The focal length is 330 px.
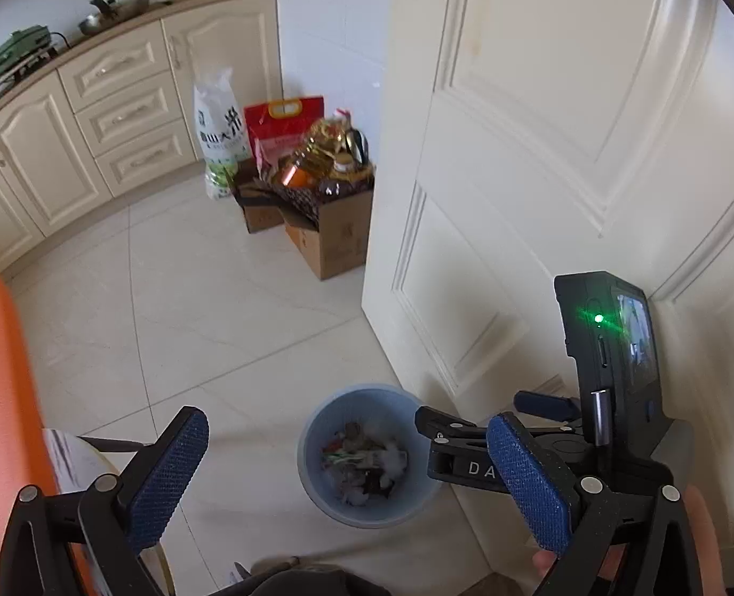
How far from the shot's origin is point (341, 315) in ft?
3.020

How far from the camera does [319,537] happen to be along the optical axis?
602 millimetres

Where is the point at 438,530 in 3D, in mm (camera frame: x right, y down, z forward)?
(173, 520, 630)

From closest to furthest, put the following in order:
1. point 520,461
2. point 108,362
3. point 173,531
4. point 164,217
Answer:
point 520,461
point 173,531
point 108,362
point 164,217

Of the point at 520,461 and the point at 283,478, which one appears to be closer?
the point at 520,461

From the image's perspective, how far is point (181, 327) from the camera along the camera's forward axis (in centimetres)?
85.8

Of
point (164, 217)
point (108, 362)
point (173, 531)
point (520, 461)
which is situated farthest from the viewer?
point (164, 217)

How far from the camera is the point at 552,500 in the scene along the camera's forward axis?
0.064 m

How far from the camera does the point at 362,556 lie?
0.586 meters

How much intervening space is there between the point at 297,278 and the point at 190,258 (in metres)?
0.377

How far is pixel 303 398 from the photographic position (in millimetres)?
785

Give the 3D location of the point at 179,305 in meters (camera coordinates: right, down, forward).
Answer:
(-0.550, 0.015, 0.897)

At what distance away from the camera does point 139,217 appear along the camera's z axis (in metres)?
1.094

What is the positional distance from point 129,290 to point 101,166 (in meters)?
0.618

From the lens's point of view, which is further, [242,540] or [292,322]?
[292,322]

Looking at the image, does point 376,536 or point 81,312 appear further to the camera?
point 81,312

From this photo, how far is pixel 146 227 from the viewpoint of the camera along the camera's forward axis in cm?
106.4

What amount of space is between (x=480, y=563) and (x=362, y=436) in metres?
0.440

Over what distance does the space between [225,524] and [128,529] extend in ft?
2.471

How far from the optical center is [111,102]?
0.831 meters

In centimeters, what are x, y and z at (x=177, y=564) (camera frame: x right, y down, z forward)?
(-43.1, 61.2, 51.0)

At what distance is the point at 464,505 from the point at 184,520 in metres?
0.658

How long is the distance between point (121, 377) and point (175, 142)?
37.71 inches
